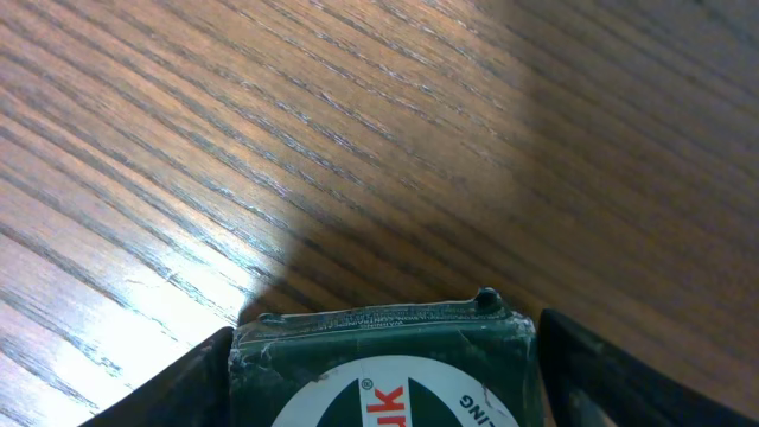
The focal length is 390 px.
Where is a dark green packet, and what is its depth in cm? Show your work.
Location: (407, 365)
Edges: (229, 358), (536, 358)
Apparent span = 536 - 229 = 307 px
True span ≈ 5.9 cm
Depth = focal length * true span / apparent span = 390 * 5.9 / 307 = 7.5 cm
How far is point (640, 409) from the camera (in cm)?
5.9
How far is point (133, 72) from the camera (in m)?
0.096
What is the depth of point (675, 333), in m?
0.102
